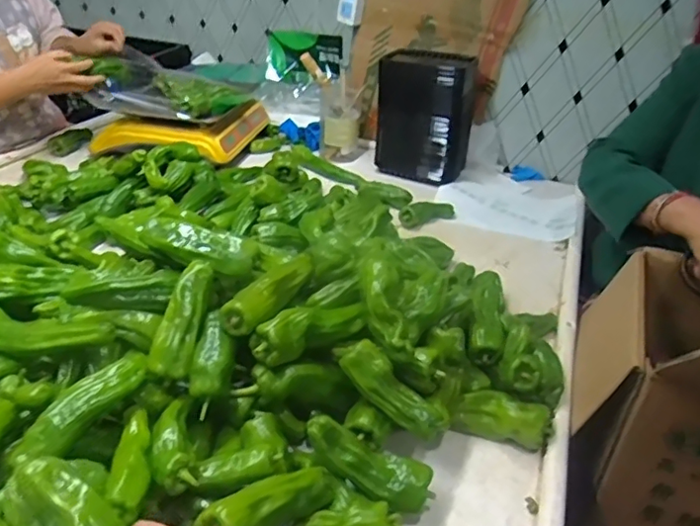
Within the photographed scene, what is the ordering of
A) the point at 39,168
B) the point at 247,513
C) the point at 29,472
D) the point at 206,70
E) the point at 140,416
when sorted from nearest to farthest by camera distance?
1. the point at 29,472
2. the point at 247,513
3. the point at 140,416
4. the point at 39,168
5. the point at 206,70

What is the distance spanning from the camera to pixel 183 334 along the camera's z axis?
57.4 centimetres

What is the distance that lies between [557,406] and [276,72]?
1.142m

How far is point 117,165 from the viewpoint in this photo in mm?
1074

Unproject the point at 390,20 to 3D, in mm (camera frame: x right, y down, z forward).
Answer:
(91, -552, 1292)

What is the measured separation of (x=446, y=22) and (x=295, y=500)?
3.670 ft

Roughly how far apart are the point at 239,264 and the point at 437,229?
0.554m

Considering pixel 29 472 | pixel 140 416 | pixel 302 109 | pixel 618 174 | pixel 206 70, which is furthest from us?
pixel 206 70

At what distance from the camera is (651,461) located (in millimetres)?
627

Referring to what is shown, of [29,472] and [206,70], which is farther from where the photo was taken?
[206,70]

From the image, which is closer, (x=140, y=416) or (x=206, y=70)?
(x=140, y=416)

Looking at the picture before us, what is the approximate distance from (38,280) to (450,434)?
526mm

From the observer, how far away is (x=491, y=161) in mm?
1337

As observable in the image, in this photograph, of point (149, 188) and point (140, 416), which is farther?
point (149, 188)

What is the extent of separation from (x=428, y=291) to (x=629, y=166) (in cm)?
41.7

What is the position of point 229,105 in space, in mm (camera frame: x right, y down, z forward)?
(-264, -347, 1248)

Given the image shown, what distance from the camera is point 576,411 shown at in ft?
2.206

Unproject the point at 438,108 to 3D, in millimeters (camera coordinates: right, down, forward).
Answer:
(186, -325, 1195)

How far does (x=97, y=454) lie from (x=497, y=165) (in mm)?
1087

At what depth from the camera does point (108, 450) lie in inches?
21.00

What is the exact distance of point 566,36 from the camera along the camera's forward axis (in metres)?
1.244

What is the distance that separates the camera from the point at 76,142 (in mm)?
1301

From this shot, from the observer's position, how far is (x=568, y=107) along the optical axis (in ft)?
4.216
